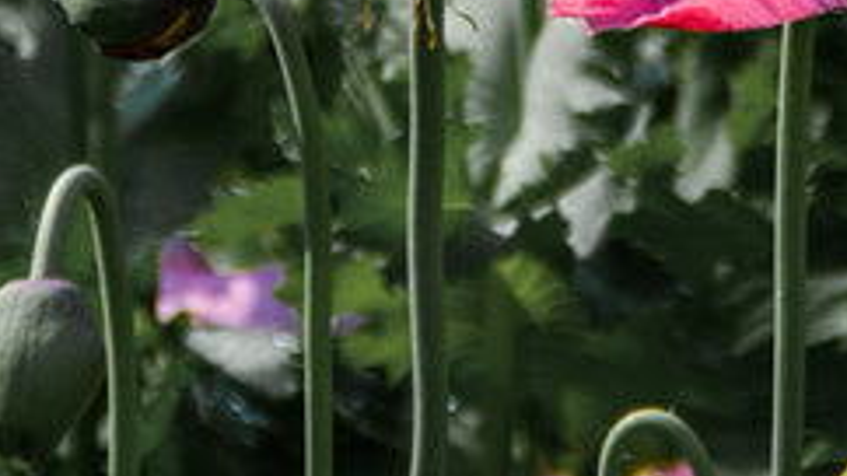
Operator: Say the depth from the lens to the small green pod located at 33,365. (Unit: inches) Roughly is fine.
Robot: about 24 inches
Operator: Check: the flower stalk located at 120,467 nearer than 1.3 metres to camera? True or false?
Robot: true
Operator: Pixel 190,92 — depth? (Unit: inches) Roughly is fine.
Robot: about 36 inches
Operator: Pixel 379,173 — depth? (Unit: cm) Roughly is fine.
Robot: about 76 centimetres
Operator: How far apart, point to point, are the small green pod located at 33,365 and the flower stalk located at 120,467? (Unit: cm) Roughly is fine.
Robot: about 5 centimetres
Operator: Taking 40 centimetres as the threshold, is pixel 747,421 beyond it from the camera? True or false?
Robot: true
